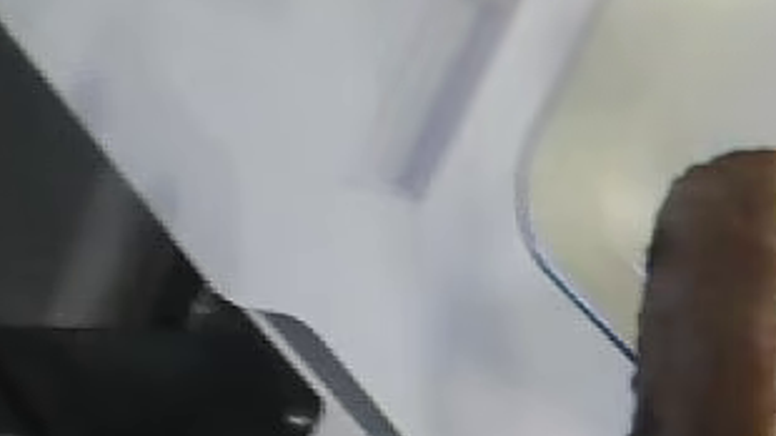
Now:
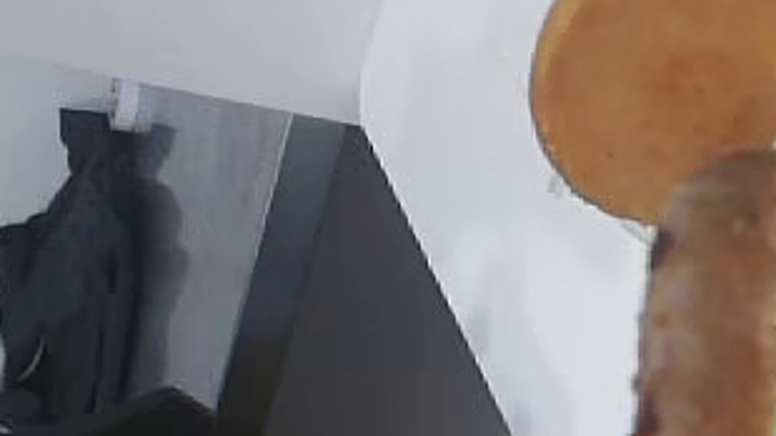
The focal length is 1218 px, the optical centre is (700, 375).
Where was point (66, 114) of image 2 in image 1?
out of view
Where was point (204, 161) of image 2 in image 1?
out of view
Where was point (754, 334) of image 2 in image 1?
moved
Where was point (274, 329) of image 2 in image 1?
out of view
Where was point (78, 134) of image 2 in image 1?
out of view
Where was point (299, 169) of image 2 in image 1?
out of view
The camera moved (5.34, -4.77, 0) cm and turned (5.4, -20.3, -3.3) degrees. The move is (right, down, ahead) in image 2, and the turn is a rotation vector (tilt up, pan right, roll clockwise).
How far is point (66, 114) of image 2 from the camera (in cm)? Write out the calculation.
Match in image 1: out of view, so can't triangulate
Depth by eye ≈ 131.4 cm
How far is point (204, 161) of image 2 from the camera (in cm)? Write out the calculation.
Match in image 1: out of view, so can't triangulate
Depth by eye ≈ 106.5 cm
